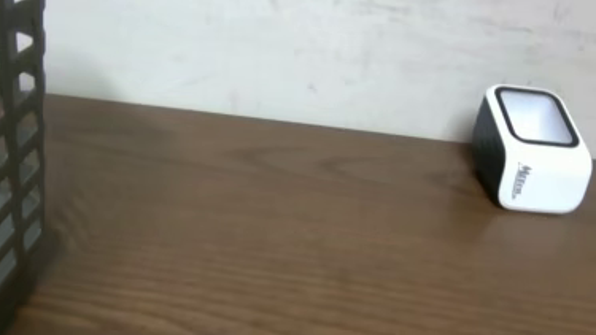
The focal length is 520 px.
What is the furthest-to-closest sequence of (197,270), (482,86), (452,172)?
(482,86), (452,172), (197,270)

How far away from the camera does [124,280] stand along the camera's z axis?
34.8cm

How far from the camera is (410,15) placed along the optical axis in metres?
0.57

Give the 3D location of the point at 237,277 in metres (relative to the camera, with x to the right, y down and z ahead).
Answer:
(-0.043, 0.079, 0.366)

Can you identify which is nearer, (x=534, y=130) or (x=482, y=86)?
(x=534, y=130)

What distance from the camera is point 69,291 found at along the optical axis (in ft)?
1.09

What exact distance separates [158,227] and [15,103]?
0.540 feet

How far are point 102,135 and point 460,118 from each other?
0.40 meters

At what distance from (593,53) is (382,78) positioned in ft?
0.77

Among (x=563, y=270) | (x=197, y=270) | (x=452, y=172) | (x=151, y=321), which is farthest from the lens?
(x=452, y=172)

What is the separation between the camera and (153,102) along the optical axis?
0.62 m

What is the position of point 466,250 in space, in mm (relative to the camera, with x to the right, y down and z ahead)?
(141, 70, 429)

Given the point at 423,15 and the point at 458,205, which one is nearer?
the point at 458,205

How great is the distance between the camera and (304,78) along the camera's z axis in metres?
0.60

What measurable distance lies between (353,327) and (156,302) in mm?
131

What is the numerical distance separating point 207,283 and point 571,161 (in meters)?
0.34

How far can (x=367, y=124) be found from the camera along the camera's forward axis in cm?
62.3

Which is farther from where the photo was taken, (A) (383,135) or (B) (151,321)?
(A) (383,135)

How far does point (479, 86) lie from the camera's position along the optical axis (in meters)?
0.60

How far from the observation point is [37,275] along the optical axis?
0.34 metres

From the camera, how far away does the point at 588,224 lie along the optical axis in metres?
0.49

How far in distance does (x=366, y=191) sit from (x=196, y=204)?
0.530 feet

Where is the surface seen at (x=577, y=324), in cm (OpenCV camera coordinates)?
(20.3, 11.4, 36.4)
